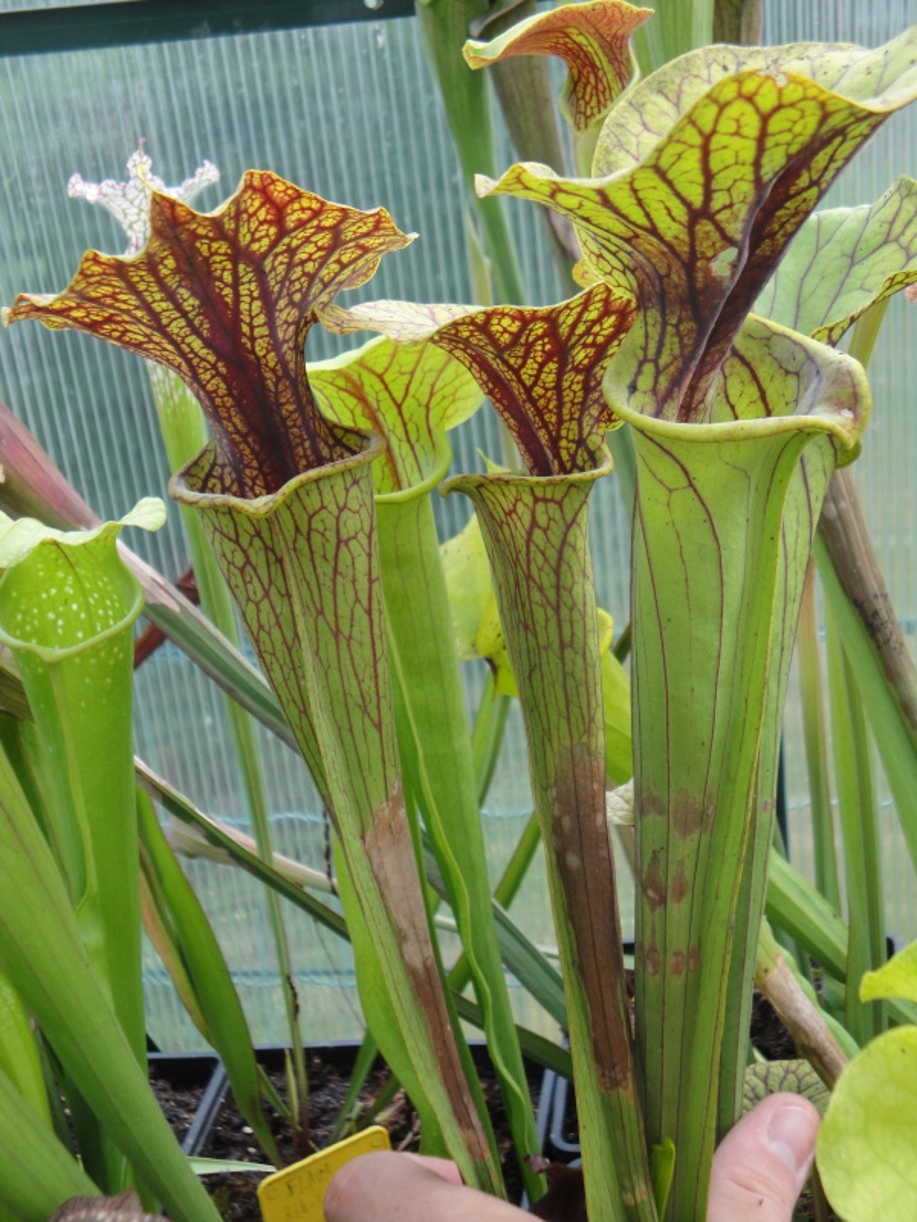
(1) how long is the thing, the pitcher mouth opening seen at <269, 501>
In centimetres, please. Format: JSON
Solution: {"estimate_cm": 4.9}
(2) camera to the pitcher mouth opening seen at <269, 501> distance pls
In centimetres, please. Format: JSON
Solution: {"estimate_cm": 33.6}
